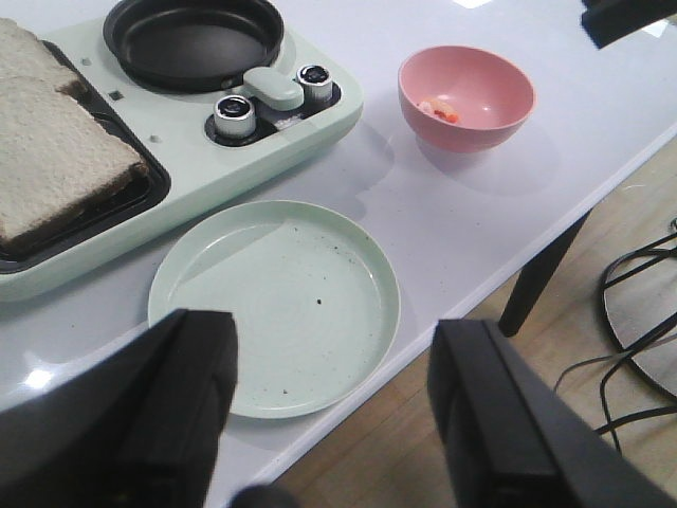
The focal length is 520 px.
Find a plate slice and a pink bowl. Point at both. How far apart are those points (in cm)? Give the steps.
Plate slice: at (307, 285), depth ≈ 41.4 cm
Pink bowl: at (492, 95), depth ≈ 54.7 cm
Difference across the image ≈ 26.3 cm
Depth difference = 54.7 − 41.4 = 13.3 cm
Total distance = √(difference across the image² + depth difference²) = √(26.3² + 13.3²) = 29.5 cm
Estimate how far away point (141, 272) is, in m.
0.414
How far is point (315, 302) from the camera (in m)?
0.405
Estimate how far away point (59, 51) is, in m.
0.481
